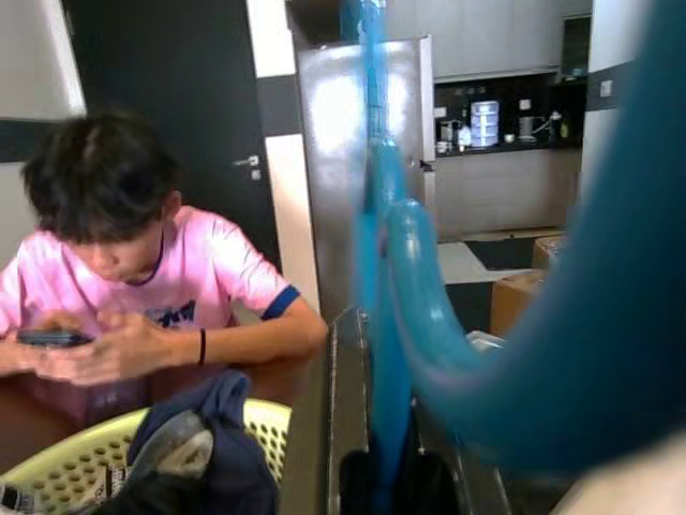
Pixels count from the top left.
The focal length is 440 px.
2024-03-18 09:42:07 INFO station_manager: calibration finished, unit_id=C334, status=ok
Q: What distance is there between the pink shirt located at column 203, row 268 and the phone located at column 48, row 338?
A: 25.5 cm
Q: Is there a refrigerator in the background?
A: Yes, there is.
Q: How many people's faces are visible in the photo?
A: One face
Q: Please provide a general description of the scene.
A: A dark-haired person sits on the left, looking down at a device held in both hands, with a perforated basket of clothing in front. Blurred blue gripper parts occupy much of the right side. Behind them are a dark door, a metallic refrigerator and a kitchen area with cabinets and a counter.
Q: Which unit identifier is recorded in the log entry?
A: C334
